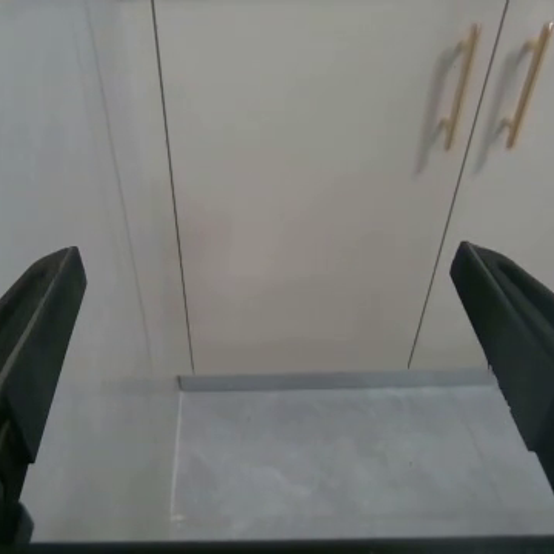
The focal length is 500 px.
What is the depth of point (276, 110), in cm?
60.8
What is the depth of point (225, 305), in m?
0.800
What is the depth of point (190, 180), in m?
0.661
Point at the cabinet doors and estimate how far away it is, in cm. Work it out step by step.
Location: (313, 183)
Opposite edges: (174, 186), (451, 186)
Span in the image = 451 − 174 = 277 px
Physical span ≈ 37.7 cm
Depth = focal length × physical span ÷ span in the image = 500 × 37.7 ÷ 277 = 68.1 cm
